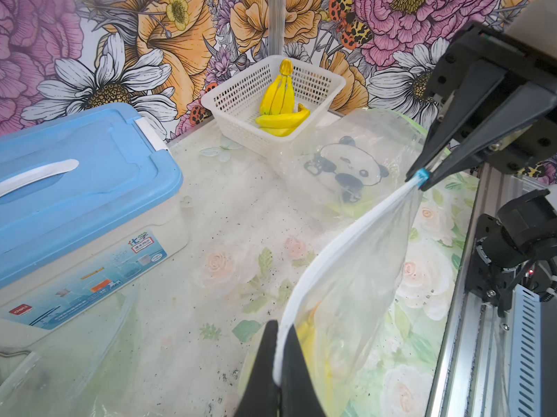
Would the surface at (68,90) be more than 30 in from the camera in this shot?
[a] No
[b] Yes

[a]

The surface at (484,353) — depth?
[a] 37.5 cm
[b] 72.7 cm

[a]

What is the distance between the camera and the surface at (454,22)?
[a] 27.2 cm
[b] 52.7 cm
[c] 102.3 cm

[b]

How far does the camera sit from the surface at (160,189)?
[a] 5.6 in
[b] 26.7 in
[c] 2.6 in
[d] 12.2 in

[d]

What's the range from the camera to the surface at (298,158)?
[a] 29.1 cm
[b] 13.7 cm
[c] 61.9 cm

[c]

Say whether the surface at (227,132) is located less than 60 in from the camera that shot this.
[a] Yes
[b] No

[a]

